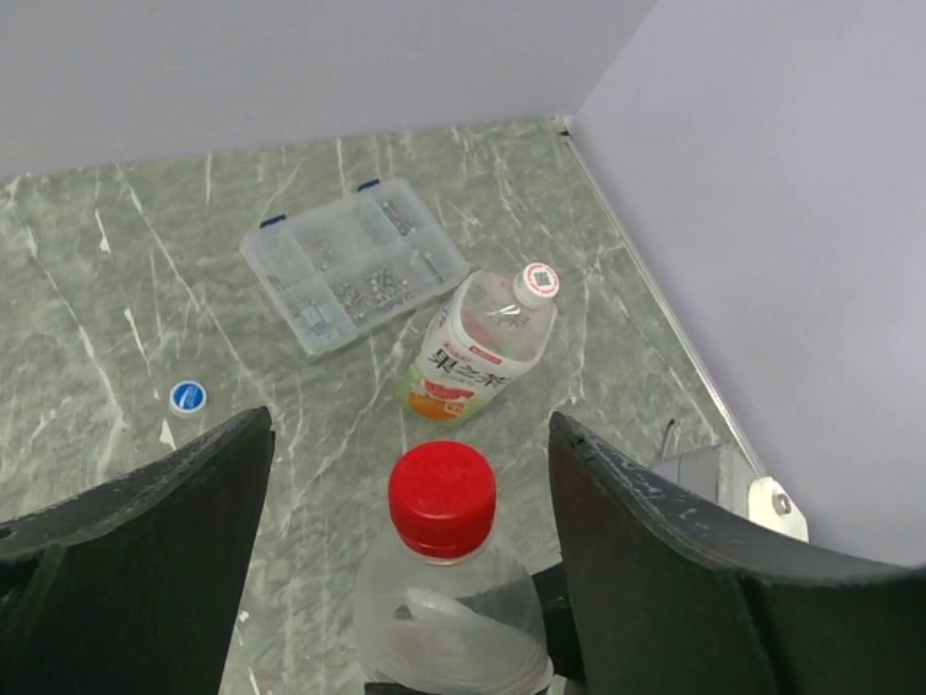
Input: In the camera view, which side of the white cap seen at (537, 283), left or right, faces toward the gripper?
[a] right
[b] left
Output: [b] left
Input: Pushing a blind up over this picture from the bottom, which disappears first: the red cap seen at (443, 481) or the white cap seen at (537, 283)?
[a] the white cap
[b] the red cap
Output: [b] the red cap
